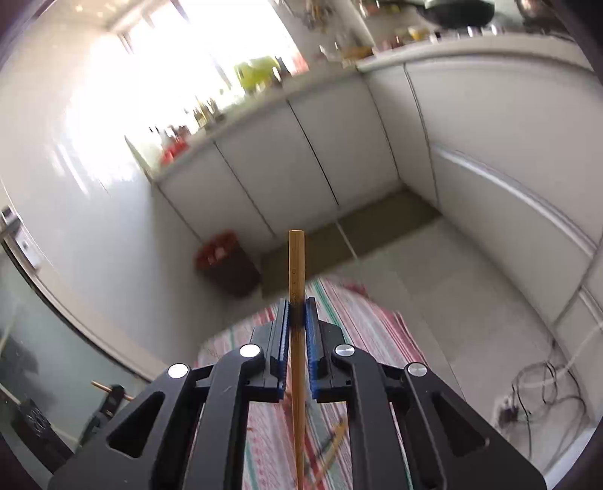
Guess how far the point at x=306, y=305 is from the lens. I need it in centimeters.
Approx. 11.9 cm.

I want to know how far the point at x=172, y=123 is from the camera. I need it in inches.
Approx. 52.8 in.

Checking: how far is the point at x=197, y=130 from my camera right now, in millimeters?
Approx. 1141 mm.

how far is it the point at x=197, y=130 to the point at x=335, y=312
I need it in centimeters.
Approx. 123.0 cm.

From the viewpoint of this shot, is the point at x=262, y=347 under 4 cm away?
No.

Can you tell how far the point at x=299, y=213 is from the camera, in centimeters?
Approx. 128.7 cm.

